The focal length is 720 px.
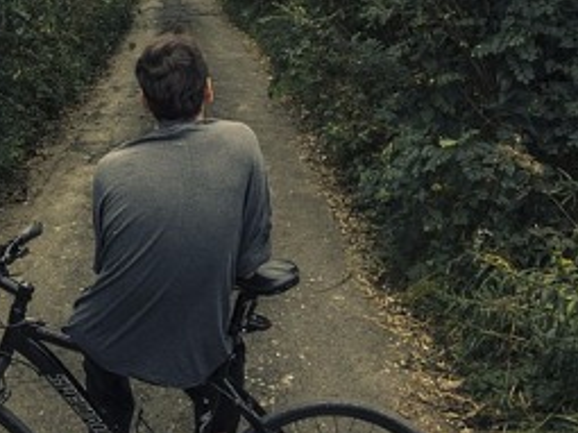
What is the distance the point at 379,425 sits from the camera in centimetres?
282

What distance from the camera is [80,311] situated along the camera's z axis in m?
2.53

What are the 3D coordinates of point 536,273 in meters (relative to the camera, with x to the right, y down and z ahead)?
(1.21, 0.24, 4.20)

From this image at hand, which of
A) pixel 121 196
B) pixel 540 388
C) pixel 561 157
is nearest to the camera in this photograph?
pixel 121 196

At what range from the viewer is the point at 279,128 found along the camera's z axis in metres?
9.35

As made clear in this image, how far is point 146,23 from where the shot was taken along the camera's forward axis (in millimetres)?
18262

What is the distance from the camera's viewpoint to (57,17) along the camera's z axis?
9532 millimetres

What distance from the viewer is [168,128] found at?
240cm

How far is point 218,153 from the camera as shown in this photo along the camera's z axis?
7.87 ft

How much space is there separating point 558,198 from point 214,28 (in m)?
13.8

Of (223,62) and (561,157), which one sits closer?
(561,157)

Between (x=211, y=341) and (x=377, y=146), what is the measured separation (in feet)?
15.7

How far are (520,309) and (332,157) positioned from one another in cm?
394

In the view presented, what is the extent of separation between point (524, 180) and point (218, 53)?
1017cm

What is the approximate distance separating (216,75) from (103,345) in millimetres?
9950

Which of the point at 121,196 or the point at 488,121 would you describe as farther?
the point at 488,121

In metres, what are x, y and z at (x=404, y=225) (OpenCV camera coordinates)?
(0.75, 0.02, 5.44)

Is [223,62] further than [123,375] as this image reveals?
Yes

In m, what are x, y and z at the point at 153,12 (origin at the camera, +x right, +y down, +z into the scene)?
(-4.04, -6.06, 20.35)

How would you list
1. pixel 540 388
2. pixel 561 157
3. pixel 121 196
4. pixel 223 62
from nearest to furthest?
pixel 121 196, pixel 540 388, pixel 561 157, pixel 223 62

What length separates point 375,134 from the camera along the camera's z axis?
6988 mm

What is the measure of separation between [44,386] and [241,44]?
477 inches

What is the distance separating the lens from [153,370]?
2549 mm
